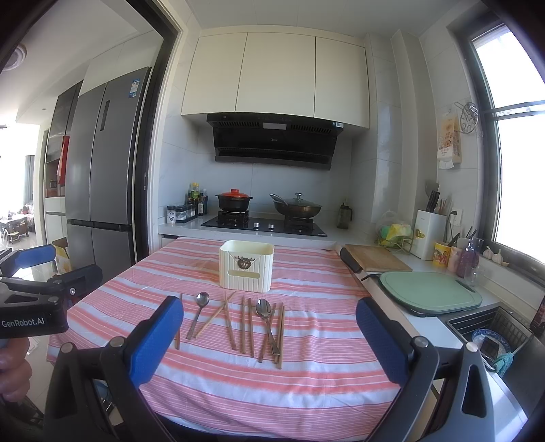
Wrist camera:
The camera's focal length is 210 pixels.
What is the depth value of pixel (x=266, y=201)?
The camera is 165.5 centimeters from pixel (x=266, y=201).
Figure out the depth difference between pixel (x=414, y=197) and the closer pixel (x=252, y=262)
Roughly 37.7 centimeters.
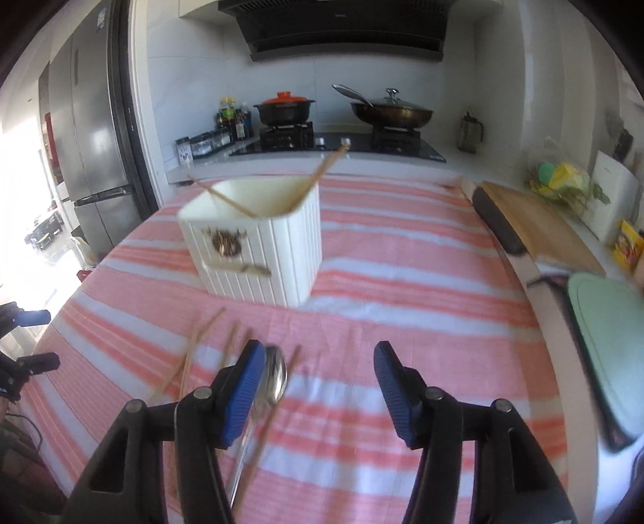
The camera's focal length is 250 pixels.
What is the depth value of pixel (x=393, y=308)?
The camera is 29.6 centimeters from pixel (x=393, y=308).
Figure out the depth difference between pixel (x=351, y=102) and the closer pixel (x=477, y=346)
Roughly 48.3 centimeters.
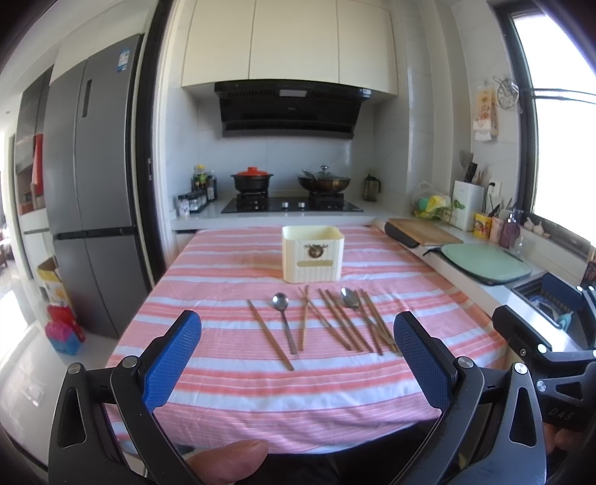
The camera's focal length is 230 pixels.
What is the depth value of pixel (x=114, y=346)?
The camera is 109.4 centimeters from pixel (x=114, y=346).
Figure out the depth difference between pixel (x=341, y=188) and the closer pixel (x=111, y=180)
Roughly 45.6 centimeters.
